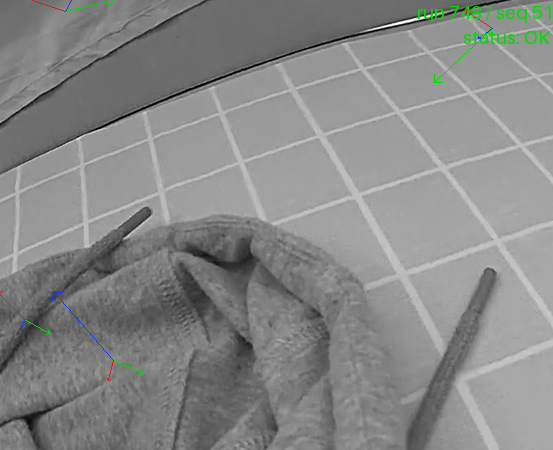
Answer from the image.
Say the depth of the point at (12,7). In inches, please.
12.1 in
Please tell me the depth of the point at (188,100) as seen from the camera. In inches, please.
13.1 in
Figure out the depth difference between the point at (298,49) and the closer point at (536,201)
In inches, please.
4.7 in
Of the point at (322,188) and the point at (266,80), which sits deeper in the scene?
The point at (266,80)
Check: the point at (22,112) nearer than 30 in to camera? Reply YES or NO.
YES
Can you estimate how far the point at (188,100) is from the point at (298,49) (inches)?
2.7 in
